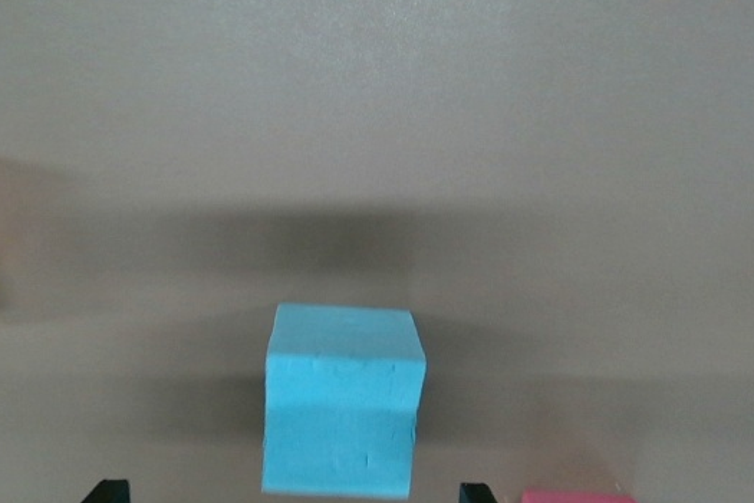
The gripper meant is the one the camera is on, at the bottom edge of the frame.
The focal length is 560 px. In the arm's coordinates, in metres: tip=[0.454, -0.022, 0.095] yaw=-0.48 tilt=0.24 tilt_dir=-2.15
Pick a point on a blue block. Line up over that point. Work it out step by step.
Blue block: pixel (345, 365)
Spot straight below the gripper: (306, 415)
Error right in the picture ≈ 0.015 m
Error up in the picture ≈ 0.019 m
Picture right, in the arm's axes = (cos(yaw), sin(yaw)) = (cos(-0.48), sin(-0.48)) = (0.887, -0.462)
Picture up, in the arm's axes = (-sin(yaw), cos(yaw)) = (0.462, 0.887)
Move = error right * picture right + error up * picture up = 0.015 * (0.887, -0.462) + 0.019 * (0.462, 0.887) = (0.022, 0.010) m
Target = tip + move = (0.454, -0.022) + (0.022, 0.010) = (0.476, -0.012) m
Distance to move = sqrt(0.022^2 + 0.010^2) = 0.024 m
Already lined up (within 0.02 m)? 0.024 >= 0.02, so no
